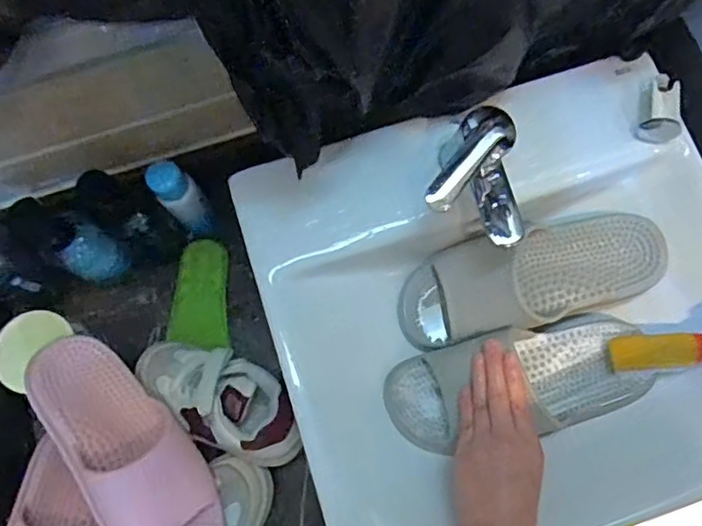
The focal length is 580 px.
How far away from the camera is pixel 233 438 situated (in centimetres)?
55.5

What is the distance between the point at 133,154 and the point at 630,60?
1.601ft

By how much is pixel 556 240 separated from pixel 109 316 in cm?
48.8

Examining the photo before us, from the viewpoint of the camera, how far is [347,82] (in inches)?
17.51

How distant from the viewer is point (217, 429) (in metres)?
0.559

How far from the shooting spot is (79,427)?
20.84 inches

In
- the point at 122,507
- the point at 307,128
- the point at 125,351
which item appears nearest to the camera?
the point at 307,128

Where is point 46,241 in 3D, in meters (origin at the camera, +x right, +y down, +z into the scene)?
(-0.293, -0.020, 0.576)

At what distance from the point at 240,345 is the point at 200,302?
7.1 centimetres

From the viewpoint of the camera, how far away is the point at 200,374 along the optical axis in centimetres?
59.0

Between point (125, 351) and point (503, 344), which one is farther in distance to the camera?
point (125, 351)

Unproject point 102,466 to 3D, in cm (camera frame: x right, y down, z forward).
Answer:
(-21.8, 17.9, 52.3)

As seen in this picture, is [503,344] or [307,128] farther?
[503,344]

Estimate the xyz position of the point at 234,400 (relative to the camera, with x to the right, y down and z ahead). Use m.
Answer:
(-0.115, 0.136, 0.581)

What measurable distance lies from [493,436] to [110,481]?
33.2 centimetres

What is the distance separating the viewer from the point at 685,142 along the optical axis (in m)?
0.559

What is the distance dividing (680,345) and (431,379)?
0.751ft

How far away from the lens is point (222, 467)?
0.590 m

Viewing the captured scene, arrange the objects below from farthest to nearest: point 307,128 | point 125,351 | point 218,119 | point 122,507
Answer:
1. point 125,351
2. point 218,119
3. point 122,507
4. point 307,128

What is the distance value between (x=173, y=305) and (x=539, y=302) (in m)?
0.393

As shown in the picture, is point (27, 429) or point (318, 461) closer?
point (318, 461)

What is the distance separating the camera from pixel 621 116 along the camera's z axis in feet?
1.869

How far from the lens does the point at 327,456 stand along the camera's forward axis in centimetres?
52.1
